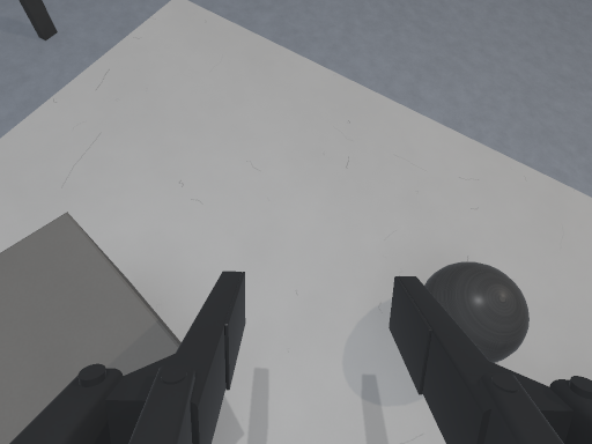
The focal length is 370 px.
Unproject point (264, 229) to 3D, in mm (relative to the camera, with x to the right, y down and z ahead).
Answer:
(-21, 5, 244)

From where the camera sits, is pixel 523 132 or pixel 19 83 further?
pixel 523 132

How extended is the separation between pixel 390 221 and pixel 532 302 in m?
0.109

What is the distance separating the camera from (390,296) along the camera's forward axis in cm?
23.6

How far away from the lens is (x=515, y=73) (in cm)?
180.2

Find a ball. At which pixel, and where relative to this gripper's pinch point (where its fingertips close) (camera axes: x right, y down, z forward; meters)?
(482, 305), offset (0.086, 0.015, 0.059)

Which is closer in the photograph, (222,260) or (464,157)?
(222,260)

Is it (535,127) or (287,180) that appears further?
(535,127)

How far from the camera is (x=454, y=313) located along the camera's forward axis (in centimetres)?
18.8

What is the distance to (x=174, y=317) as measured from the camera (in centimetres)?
21.2

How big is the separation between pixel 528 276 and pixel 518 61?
6.694ft

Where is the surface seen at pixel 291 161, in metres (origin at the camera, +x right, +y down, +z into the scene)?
(-0.003, -0.045, 0.272)

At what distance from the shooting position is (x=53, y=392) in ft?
0.367

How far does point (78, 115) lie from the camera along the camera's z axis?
263 mm

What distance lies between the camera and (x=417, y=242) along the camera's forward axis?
0.257 metres

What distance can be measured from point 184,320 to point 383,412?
0.408 feet

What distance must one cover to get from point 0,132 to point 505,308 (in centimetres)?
159.5

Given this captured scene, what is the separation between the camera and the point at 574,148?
1628 mm
